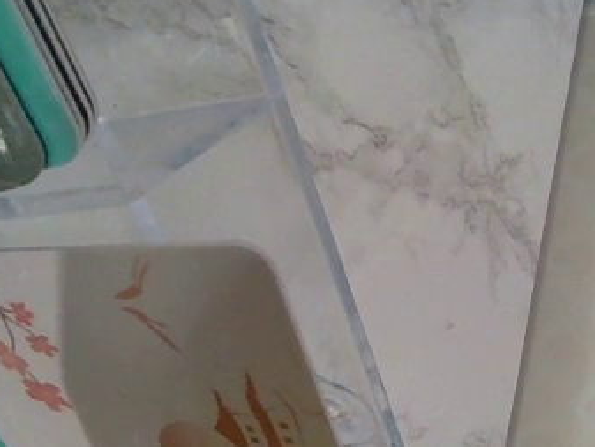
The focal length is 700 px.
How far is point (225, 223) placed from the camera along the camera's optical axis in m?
0.210

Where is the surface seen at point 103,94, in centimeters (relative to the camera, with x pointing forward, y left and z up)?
(17.6, 4.7, 3.1)

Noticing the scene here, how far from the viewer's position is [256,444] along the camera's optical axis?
7.7 centimetres

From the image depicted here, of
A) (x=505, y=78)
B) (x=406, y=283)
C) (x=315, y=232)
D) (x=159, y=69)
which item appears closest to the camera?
(x=159, y=69)

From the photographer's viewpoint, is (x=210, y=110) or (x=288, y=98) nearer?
(x=210, y=110)

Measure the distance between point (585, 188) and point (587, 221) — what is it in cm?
2.5

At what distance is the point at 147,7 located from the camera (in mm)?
187

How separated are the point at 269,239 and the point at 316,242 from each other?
0.025 meters

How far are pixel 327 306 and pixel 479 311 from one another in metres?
0.135

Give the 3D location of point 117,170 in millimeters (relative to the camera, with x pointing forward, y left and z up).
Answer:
(180, 45, 13)

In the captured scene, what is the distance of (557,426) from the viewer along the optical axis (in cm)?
43.3

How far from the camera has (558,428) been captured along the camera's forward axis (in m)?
0.432

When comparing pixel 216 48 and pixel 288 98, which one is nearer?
pixel 216 48

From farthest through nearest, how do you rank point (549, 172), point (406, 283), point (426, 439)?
point (549, 172), point (426, 439), point (406, 283)

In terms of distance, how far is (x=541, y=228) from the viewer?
0.420 metres

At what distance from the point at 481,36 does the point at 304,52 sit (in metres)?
0.141

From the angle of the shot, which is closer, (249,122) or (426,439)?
(249,122)

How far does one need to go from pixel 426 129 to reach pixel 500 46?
9.2cm

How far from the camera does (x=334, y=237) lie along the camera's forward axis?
0.830 feet

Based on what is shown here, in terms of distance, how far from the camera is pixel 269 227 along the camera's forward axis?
22.5 centimetres

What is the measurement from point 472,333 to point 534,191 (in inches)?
4.29

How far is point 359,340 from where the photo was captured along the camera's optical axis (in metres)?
0.268

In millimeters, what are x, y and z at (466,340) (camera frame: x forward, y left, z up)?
(345, -86, -59)
